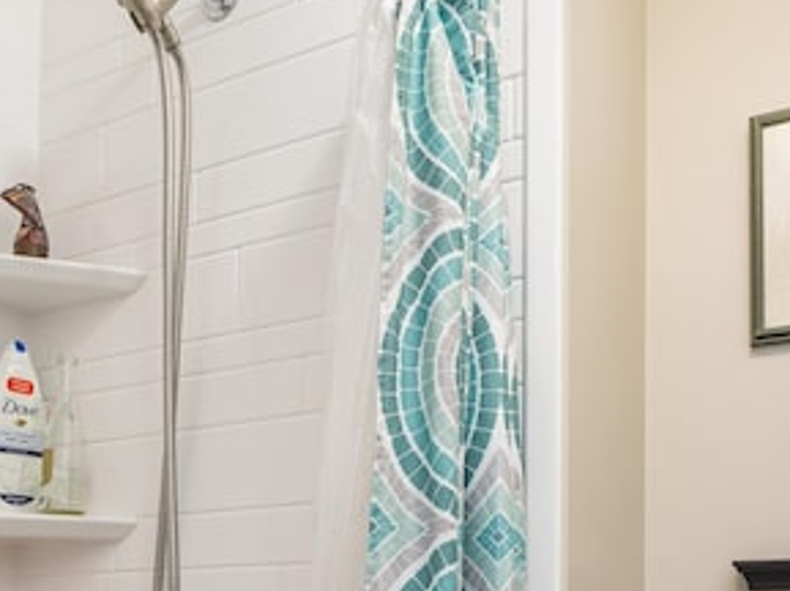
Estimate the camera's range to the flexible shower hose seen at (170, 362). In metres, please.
1.85 m
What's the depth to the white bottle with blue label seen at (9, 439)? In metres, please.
1.94 m
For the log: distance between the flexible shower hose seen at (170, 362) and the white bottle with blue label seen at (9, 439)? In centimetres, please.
28 cm
